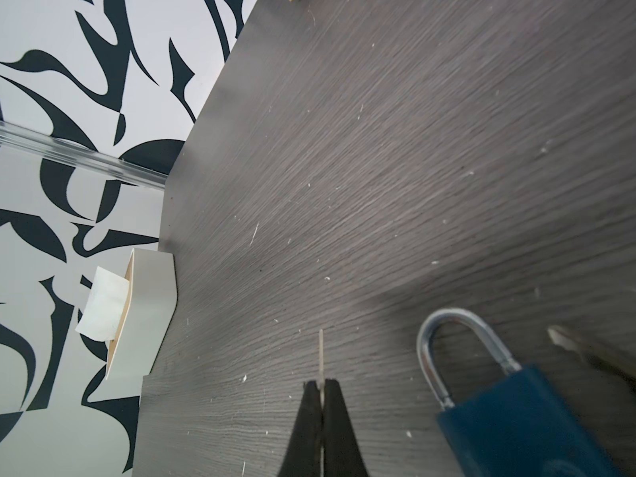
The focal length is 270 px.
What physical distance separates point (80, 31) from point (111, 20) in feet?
0.18

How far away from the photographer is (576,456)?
66mm

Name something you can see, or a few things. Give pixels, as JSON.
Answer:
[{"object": "thin key", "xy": [321, 353]}]

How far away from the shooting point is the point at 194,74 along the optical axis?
505mm

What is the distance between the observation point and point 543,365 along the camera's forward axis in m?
0.08

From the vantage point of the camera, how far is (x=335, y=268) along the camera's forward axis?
0.535 ft

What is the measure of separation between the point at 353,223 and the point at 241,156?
0.689 ft

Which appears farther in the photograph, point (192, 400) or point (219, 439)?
point (192, 400)

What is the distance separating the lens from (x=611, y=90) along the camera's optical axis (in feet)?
0.27

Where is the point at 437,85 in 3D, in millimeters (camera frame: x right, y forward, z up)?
(59, 131, 70)

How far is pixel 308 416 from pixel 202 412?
25.8 cm

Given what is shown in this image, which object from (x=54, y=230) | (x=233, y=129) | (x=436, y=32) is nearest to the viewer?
(x=436, y=32)

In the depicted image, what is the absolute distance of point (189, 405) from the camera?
30.1 cm

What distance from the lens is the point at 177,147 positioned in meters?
0.65

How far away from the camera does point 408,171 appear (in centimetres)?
13.5

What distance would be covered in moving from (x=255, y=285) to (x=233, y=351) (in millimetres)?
62

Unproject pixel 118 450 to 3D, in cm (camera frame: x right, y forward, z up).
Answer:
(-36.9, 49.7, -36.9)

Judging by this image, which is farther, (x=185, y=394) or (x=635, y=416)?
(x=185, y=394)
